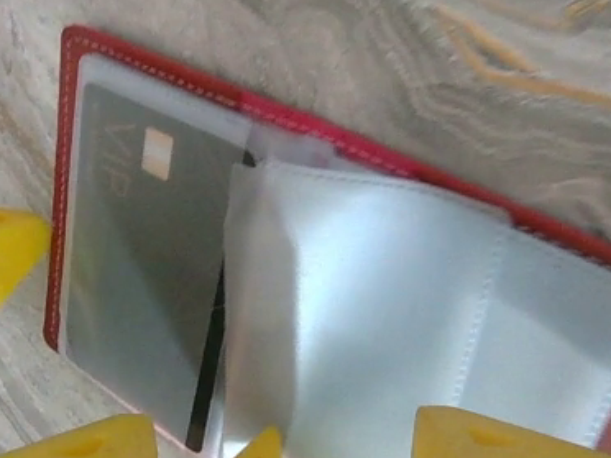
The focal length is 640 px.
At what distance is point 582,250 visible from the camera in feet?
0.364

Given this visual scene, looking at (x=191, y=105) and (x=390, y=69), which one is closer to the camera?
(x=390, y=69)

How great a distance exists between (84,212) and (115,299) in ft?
0.085

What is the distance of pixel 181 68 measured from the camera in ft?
0.490

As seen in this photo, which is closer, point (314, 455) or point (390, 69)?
point (390, 69)

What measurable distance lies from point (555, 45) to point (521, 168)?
21mm

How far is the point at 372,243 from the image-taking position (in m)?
0.125

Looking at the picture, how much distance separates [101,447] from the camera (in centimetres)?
8.0

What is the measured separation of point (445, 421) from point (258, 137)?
0.249ft

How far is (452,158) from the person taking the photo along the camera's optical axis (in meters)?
0.120

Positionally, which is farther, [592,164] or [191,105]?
[191,105]

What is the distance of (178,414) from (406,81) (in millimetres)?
108

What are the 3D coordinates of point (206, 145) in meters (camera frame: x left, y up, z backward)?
(0.023, 0.019, -0.146)

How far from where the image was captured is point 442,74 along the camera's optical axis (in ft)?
0.382

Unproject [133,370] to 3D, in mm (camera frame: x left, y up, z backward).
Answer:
(49, -40, -181)

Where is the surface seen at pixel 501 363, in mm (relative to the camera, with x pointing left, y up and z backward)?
(-36, -25, -121)

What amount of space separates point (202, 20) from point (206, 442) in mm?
107

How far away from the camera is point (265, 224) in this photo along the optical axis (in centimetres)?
13.6

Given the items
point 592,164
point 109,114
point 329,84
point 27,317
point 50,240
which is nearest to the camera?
point 592,164

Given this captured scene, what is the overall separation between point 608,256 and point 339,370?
0.058 meters

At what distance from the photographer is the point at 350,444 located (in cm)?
14.3

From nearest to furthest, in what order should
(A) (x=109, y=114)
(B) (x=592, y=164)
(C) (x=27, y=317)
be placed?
1. (B) (x=592, y=164)
2. (A) (x=109, y=114)
3. (C) (x=27, y=317)

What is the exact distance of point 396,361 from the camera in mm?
131
